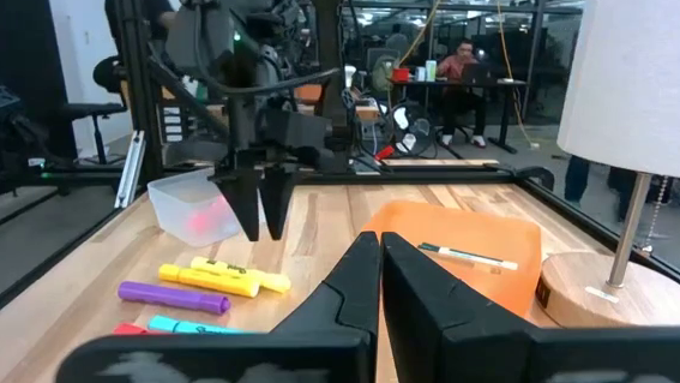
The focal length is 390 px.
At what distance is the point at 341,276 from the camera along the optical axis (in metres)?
0.077

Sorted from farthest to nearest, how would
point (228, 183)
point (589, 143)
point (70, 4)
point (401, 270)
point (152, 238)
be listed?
point (70, 4) > point (152, 238) > point (228, 183) > point (589, 143) > point (401, 270)

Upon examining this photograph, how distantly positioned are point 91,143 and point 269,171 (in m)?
3.341

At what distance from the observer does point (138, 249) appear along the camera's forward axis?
521mm

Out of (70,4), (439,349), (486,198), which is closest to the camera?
(439,349)

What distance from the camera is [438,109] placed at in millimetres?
4244

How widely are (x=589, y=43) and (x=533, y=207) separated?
1.324 ft

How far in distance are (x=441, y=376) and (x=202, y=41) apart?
33.9 cm

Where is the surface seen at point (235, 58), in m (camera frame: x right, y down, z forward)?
(-0.092, -0.118, 0.347)

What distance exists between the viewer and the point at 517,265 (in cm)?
45.1

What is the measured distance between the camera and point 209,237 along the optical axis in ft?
1.738

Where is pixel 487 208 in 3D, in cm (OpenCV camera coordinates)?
(25.6, 2.9, 67.2)

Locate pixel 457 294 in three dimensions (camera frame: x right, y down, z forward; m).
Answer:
(0.021, 0.019, 0.070)

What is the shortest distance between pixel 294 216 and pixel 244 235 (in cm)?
9.7

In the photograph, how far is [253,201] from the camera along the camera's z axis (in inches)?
15.40

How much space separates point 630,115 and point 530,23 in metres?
4.498

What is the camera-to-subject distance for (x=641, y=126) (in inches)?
11.46

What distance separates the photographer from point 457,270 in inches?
17.76

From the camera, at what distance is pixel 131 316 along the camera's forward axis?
391 millimetres

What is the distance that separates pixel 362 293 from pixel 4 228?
10.510 ft

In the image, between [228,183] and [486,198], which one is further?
[486,198]

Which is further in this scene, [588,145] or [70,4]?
[70,4]

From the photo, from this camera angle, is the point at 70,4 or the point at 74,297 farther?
the point at 70,4
